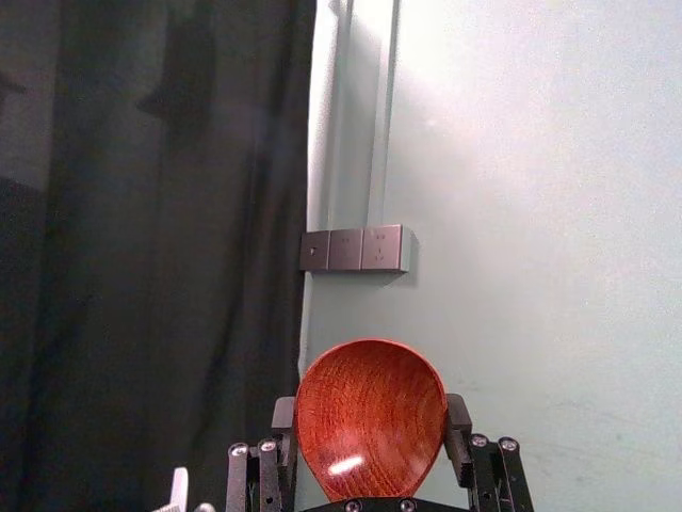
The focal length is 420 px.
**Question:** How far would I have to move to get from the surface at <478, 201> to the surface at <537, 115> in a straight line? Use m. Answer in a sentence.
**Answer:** They're about 0.166 m apart.

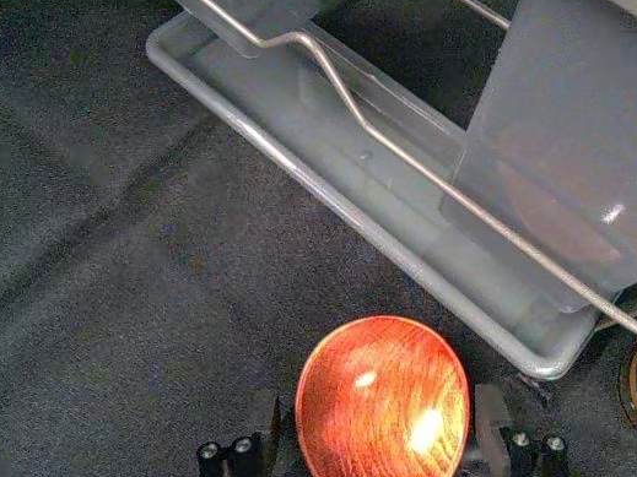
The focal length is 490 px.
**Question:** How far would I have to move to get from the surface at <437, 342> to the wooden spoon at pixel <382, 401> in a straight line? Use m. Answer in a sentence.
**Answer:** They're about 0.031 m apart.

